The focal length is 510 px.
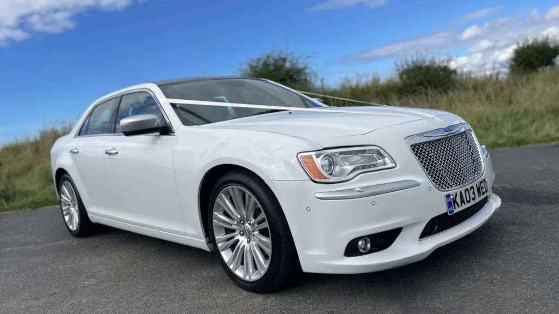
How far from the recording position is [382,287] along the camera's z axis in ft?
10.8

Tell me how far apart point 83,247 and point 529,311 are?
4293mm

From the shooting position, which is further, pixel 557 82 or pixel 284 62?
pixel 284 62

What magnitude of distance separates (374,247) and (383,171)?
0.46 metres

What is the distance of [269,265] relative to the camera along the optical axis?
127 inches

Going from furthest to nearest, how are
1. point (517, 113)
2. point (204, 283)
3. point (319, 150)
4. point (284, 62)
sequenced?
point (284, 62) → point (517, 113) → point (204, 283) → point (319, 150)

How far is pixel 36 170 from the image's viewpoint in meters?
11.7

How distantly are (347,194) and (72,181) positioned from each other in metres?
3.74

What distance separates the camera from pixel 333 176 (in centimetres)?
297

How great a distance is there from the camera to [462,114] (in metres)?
12.6

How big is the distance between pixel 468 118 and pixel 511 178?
6.23m

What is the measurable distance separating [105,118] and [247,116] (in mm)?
1911

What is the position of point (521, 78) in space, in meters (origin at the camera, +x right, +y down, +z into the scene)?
(7.70, -2.52, 16.22)

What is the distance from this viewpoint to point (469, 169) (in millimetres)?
3484

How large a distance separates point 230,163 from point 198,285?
1018 mm

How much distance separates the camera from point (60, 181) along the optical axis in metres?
5.93

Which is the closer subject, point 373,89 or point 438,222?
point 438,222

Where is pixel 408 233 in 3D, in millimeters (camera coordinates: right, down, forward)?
(767, 454, 3033)

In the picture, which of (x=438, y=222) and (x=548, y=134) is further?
(x=548, y=134)

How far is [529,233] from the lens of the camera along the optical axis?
13.2 ft

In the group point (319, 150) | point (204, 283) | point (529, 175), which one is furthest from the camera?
point (529, 175)

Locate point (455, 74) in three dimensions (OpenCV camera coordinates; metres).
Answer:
(5.90, -2.78, 17.11)

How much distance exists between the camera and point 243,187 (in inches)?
129
